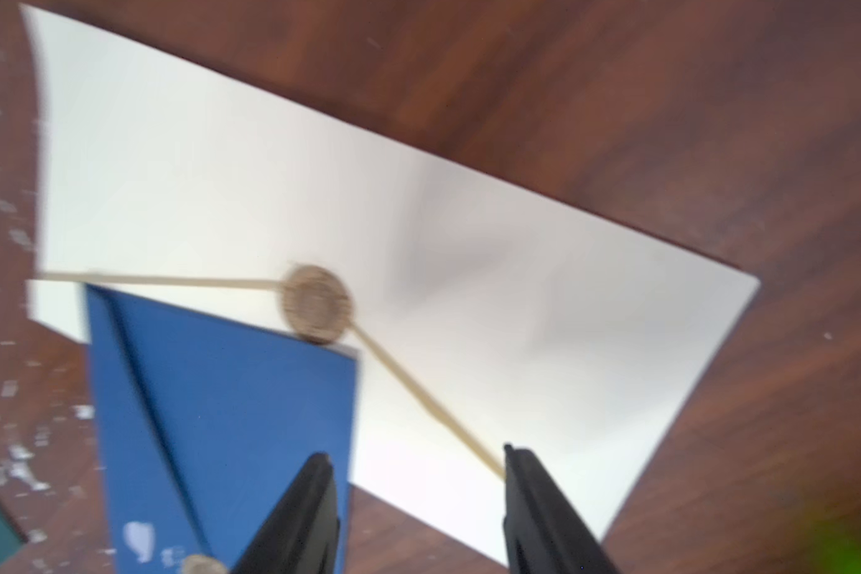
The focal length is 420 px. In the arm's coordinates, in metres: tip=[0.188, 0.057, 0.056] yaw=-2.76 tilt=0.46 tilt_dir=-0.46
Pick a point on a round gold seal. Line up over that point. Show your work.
Round gold seal: at (315, 303)
Spot straight below the gripper: (441, 390)
Error right in the image ≈ -0.044 m
Error up in the image ≈ 0.023 m
Image right, in the arm's axes = (cos(yaw), sin(yaw)) = (cos(-2.76), sin(-2.76)) = (-0.928, -0.372)
Image up, in the arm's axes = (-sin(yaw), cos(yaw)) = (0.372, -0.928)
Move = error right * image right + error up * image up = -0.044 * (-0.928, -0.372) + 0.023 * (0.372, -0.928) = (0.049, -0.005) m
Target = tip + move = (0.188, 0.057) + (0.049, -0.005) = (0.237, 0.052) m
Distance to move = sqrt(0.049^2 + (-0.005)^2) = 0.049 m
Lined up already (within 0.02 m)? 0.049 >= 0.02, so no
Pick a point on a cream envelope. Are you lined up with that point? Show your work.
Cream envelope: at (415, 455)
Spot straight below the gripper: (441, 390)
Error right in the image ≈ -0.009 m
Error up in the image ≈ -0.023 m
Image right, in the arm's axes = (cos(yaw), sin(yaw)) = (cos(-2.76), sin(-2.76)) = (-0.928, -0.372)
Image up, in the arm's axes = (-sin(yaw), cos(yaw)) = (0.372, -0.928)
Move = error right * image right + error up * image up = -0.009 * (-0.928, -0.372) + (-0.023) * (0.372, -0.928) = (0.000, 0.025) m
Target = tip + move = (0.188, 0.057) + (0.000, 0.025) = (0.188, 0.082) m
Distance to move = sqrt(0.000^2 + 0.025^2) = 0.025 m
Lined up (within 0.02 m)? 0.025 >= 0.02, so no
